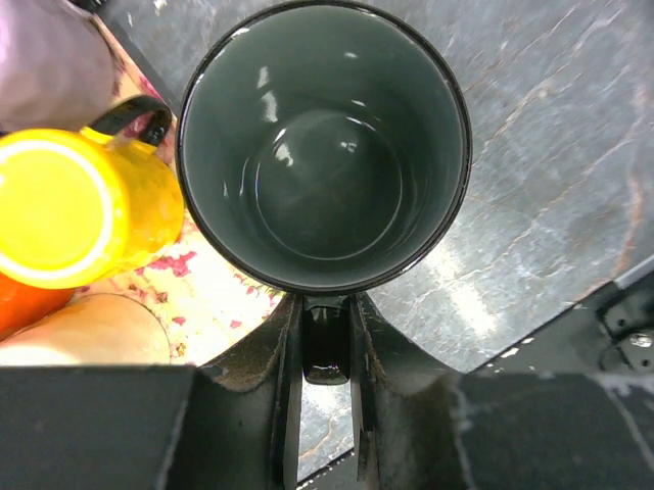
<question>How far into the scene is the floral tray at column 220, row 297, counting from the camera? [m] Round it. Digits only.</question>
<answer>0.29</answer>
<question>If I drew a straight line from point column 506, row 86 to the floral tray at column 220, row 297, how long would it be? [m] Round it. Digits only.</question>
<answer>0.26</answer>
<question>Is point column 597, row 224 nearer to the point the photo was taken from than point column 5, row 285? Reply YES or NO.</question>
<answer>NO.</answer>
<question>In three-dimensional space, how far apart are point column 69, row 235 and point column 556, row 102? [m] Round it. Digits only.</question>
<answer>0.33</answer>
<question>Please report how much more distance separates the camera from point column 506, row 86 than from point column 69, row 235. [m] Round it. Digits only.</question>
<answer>0.08</answer>
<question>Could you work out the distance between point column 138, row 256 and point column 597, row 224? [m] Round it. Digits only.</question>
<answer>0.32</answer>
